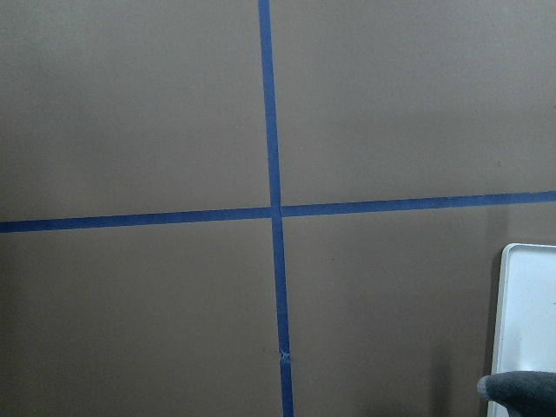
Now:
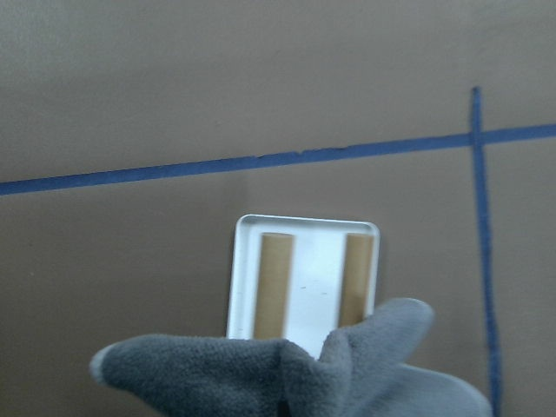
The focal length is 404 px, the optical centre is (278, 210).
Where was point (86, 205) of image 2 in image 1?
[381, 227]
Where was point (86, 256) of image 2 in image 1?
[378, 271]
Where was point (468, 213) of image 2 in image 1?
out of view
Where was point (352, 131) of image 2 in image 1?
out of view
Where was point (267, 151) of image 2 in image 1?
[539, 188]
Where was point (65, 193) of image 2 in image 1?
[363, 216]
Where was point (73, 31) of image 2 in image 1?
[378, 76]
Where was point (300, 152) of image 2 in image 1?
out of view
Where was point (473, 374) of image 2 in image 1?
out of view
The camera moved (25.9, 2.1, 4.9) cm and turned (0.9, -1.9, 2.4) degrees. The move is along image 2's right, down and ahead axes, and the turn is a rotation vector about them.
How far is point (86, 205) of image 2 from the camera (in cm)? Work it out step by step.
In image 1: (381, 227)
Lens distortion: small
With the camera's turn undone = (381, 227) rotated by (-0.9, 1.9, -2.4) degrees = (396, 229)
Shift in x = 396 − 86 = 310 px
Pixels from centre = 396 − 278 = 118 px
Depth = (focal length × move right − pixels from centre × move ahead) / shift = (404 × 25.9 − 118 × 4.9) / 310 = (10463.6 − 578.2) / 310 = 9885.4 / 310 = 31.9 cm
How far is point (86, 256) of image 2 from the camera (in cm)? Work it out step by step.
In image 1: (378, 271)
Lens distortion: small
With the camera's turn undone = (378, 271) rotated by (-0.9, 1.9, -2.4) degrees = (395, 274)
Shift in x = 395 − 86 = 309 px
Pixels from centre = 395 − 278 = 117 px
Depth = (focal length × move right − pixels from centre × move ahead) / shift = (404 × 25.9 − 117 × 4.9) / 309 = (10463.6 − 573.3) / 309 = 9890.3 / 309 = 32.0 cm
